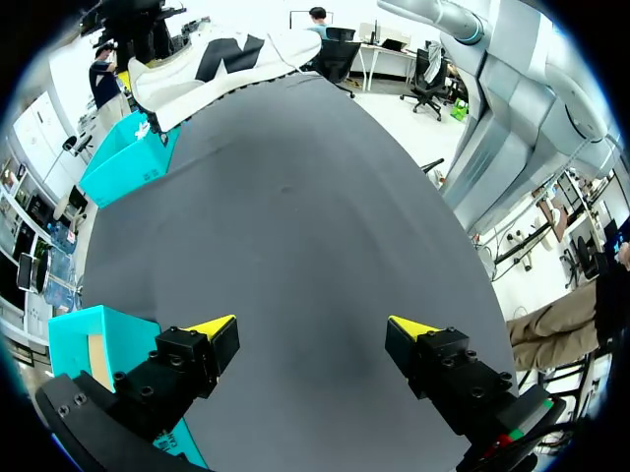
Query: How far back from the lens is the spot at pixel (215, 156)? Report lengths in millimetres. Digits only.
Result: 473
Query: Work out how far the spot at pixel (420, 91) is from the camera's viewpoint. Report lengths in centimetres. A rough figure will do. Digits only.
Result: 196
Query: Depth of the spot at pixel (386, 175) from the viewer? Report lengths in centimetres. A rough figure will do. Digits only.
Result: 45
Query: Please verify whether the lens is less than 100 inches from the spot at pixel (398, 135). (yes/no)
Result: Yes.
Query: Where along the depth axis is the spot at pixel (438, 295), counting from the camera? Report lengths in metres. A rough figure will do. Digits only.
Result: 0.32
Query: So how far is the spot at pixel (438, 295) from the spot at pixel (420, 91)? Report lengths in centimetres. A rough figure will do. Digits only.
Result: 292
